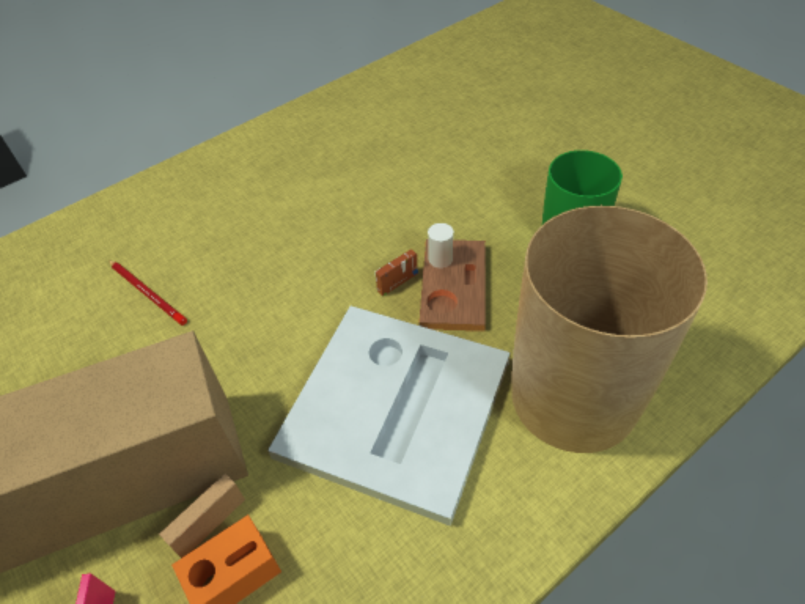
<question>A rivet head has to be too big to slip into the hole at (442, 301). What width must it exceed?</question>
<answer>3.4 cm</answer>
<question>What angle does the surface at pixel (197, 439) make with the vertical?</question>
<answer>0°</answer>
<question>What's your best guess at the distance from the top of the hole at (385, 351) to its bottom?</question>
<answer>1.5 cm</answer>
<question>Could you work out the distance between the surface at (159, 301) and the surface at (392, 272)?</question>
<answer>26.5 cm</answer>
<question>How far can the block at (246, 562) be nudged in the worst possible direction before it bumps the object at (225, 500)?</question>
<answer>1.6 cm</answer>
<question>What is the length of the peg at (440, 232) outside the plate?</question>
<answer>4.4 cm</answer>
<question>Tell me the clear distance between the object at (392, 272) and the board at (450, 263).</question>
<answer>0.7 cm</answer>
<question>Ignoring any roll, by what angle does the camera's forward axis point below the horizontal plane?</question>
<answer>51°</answer>
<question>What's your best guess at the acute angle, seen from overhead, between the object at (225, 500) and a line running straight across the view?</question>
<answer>49°</answer>
